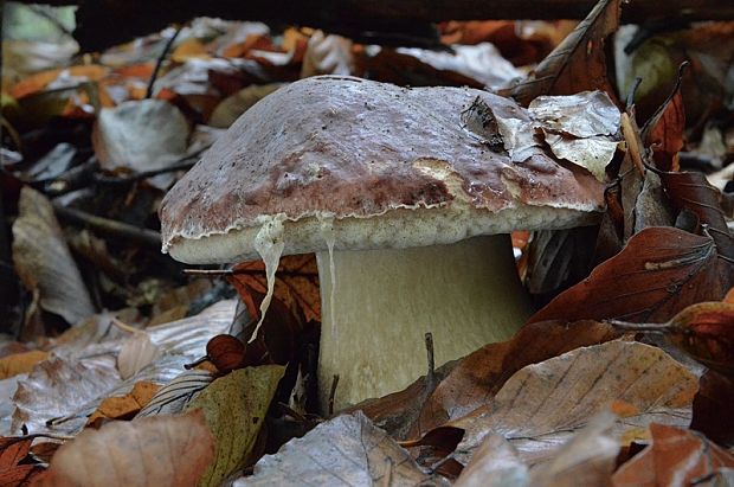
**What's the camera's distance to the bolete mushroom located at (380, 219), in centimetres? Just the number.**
34.4

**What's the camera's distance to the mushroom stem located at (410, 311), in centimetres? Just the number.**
40.6

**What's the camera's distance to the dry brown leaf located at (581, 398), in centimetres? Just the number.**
33.4

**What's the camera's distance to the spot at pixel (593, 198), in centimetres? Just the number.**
36.6

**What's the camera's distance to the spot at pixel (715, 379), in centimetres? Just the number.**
31.8

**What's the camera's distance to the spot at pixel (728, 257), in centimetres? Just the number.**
37.6

